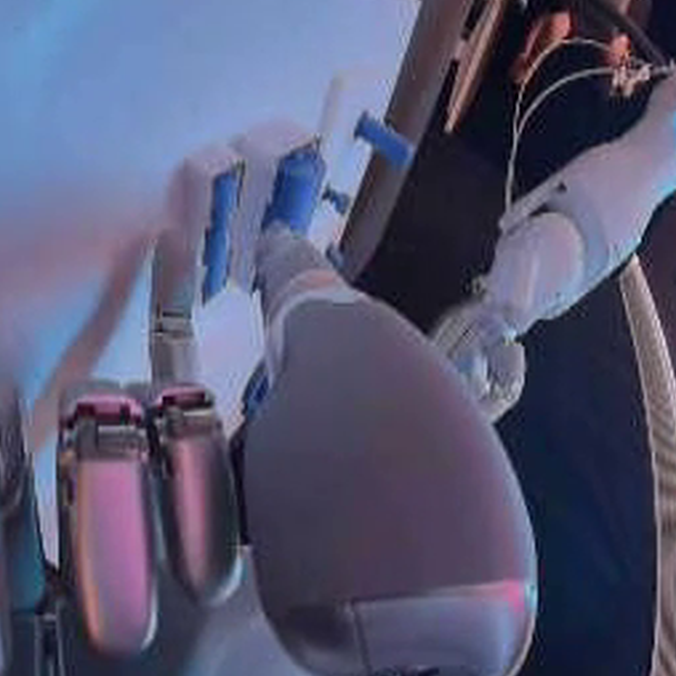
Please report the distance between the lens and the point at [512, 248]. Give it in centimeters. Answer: roughly 39.7 centimeters
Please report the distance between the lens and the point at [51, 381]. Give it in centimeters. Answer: roughly 10.0 centimeters
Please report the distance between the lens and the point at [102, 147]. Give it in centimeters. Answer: roughly 8.1 centimeters
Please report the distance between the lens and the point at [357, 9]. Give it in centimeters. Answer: roughly 18.0 centimeters
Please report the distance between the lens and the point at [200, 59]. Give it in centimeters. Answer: roughly 10.0 centimeters
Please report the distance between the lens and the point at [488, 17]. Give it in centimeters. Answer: roughly 130.3 centimeters
